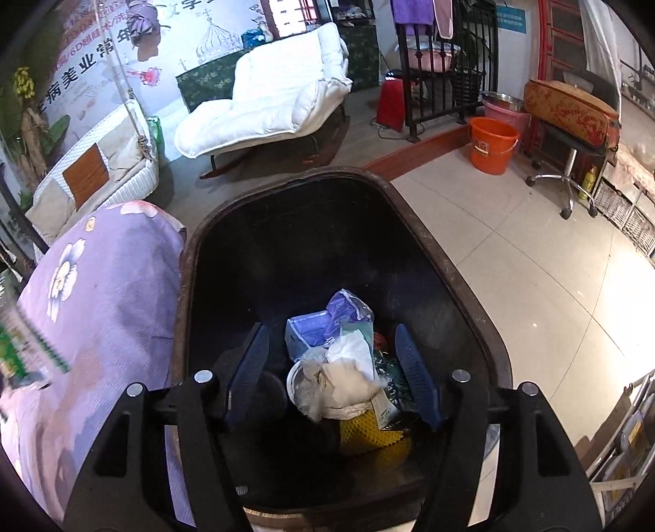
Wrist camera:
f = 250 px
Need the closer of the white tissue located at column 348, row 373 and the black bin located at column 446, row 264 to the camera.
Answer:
The closer one is the black bin.
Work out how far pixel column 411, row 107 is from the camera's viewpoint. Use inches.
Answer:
40.8 in or so.
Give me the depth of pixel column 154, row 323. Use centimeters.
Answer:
Around 16.1 cm.
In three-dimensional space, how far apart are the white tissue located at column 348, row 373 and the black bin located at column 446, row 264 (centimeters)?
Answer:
Around 21.3 cm.
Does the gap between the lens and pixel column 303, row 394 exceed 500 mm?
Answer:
Nope.
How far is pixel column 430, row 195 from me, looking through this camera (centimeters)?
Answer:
110.2 cm or so.
